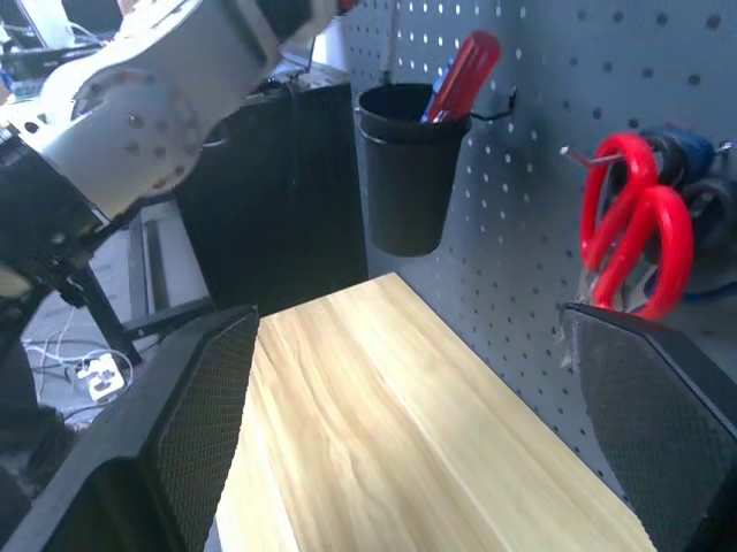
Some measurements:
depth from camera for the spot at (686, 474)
about 6.6cm
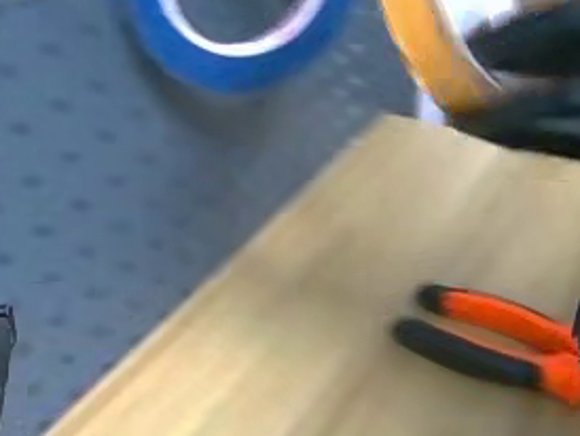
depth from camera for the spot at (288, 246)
about 51.9cm
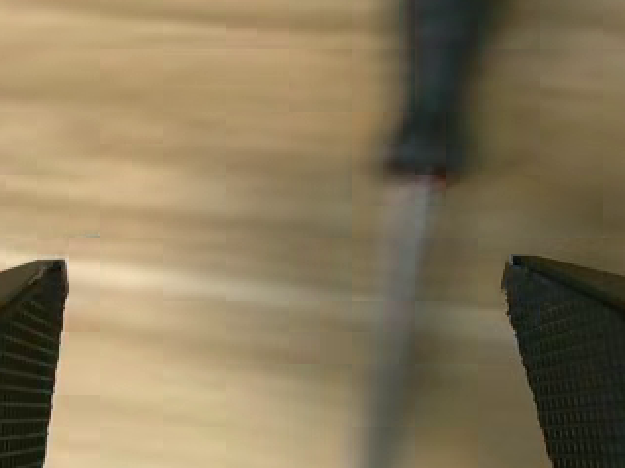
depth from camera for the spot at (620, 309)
about 8.2cm
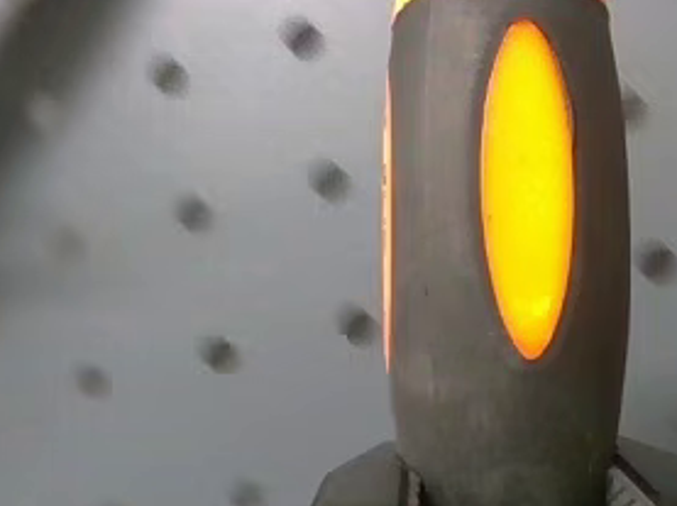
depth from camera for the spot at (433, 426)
about 8.4cm
